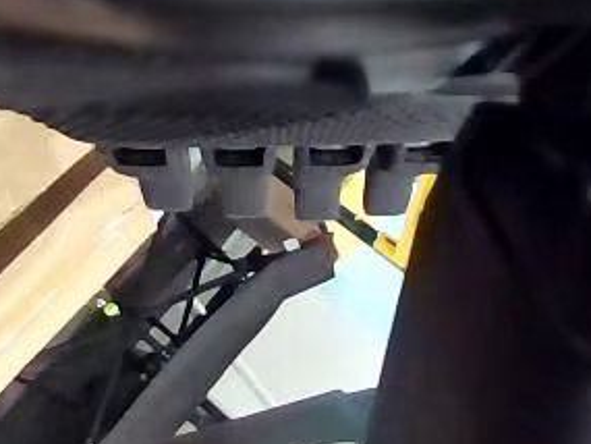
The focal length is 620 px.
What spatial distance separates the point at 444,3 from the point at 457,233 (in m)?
0.02

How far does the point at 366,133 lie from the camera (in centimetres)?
8.3

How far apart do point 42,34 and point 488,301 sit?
0.04 metres

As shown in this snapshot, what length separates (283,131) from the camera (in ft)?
0.27

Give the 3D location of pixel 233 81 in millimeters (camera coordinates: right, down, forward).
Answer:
(-6, -14, 62)

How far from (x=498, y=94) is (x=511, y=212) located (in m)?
0.01

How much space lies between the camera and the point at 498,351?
4.9 cm

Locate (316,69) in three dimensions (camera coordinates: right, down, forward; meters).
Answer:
(0.002, -0.014, 0.059)

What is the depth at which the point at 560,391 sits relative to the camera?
0.150 ft

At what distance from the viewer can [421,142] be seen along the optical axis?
8.7cm

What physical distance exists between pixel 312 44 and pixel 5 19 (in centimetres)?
2.7

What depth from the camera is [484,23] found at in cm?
5.1

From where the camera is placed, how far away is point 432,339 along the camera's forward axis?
56 millimetres

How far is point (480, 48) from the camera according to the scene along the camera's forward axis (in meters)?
0.06

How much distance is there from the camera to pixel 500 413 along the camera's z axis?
50 mm

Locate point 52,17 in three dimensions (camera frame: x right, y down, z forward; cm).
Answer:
(-2.0, -1.7, 5.3)

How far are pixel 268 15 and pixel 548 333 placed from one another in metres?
0.03
